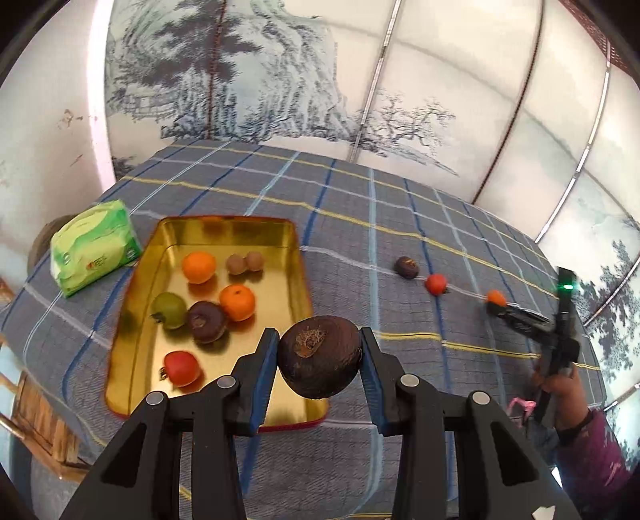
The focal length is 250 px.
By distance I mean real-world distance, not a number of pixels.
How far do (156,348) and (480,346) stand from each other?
40.0cm

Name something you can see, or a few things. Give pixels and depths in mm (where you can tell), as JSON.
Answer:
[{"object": "green tissue pack", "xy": [94, 246]}, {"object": "dark brown round fruit", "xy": [320, 362], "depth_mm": 97}, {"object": "red fruit", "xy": [182, 368], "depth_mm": 172}, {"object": "grey plaid cloth", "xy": [380, 224], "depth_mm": 437}, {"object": "gold tin tray", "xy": [140, 320], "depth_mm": 201}, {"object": "green fruit", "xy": [170, 310], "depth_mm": 201}]

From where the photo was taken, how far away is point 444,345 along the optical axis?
0.28 metres

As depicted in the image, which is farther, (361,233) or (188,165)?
(188,165)

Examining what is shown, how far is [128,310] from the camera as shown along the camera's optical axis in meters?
0.18

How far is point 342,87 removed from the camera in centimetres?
58.9

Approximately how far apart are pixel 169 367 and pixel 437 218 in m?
0.58

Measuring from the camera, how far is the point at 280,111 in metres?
0.64

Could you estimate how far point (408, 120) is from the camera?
2.101 ft

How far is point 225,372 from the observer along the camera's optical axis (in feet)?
0.67

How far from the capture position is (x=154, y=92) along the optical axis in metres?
0.52

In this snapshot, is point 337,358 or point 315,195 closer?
point 337,358

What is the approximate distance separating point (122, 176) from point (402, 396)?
46.43 inches

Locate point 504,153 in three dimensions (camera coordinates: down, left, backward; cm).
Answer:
(-42.6, -67.0, -62.3)

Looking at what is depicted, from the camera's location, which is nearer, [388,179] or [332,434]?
[332,434]

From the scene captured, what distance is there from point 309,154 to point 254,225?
1.406 feet

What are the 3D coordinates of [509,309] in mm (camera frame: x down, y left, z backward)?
(56, -280, -278)

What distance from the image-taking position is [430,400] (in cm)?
6.2
